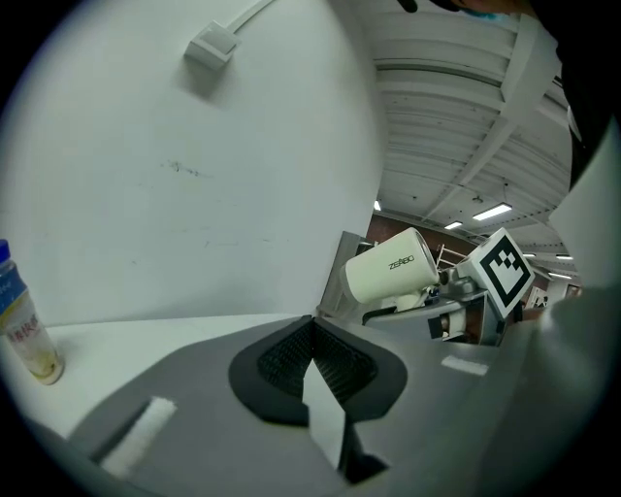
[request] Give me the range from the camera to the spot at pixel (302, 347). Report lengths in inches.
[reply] roughly 4 inches
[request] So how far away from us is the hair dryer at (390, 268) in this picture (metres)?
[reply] roughly 0.14 metres
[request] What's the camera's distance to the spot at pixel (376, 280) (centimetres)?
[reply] roughly 15 centimetres
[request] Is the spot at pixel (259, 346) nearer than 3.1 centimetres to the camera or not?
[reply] no
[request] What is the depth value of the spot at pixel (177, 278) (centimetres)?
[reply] roughly 26 centimetres
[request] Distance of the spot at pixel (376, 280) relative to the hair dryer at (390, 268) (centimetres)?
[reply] roughly 2 centimetres
